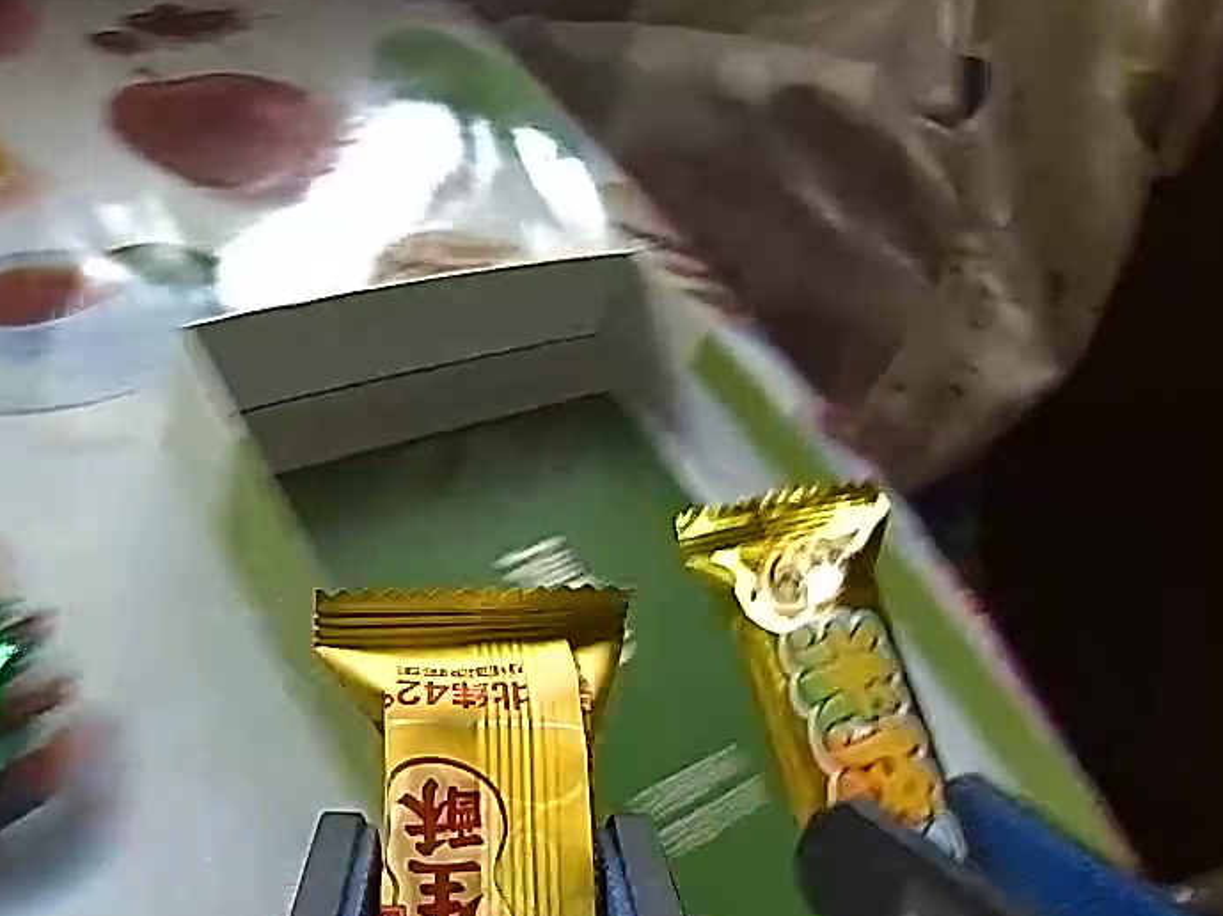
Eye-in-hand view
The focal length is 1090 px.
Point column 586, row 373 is 0.0 cm above the work surface.
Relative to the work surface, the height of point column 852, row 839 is 9.3 cm.
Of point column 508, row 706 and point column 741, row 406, point column 741, row 406 is lower.
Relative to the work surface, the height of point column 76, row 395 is 0.0 cm.
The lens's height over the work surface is 20.8 cm.
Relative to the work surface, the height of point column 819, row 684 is 8.9 cm.
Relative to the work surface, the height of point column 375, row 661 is 10.4 cm.
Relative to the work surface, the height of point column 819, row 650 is 9.0 cm.
